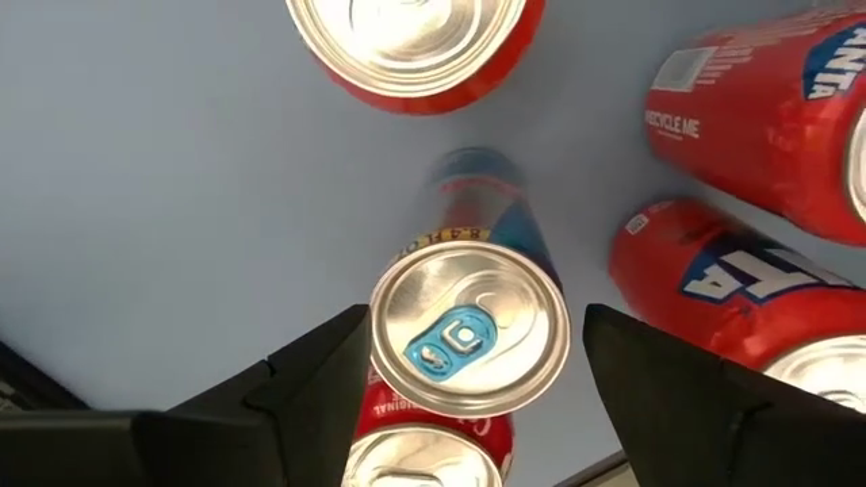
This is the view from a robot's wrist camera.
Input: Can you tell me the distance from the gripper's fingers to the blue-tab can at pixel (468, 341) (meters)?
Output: 0.005 meters
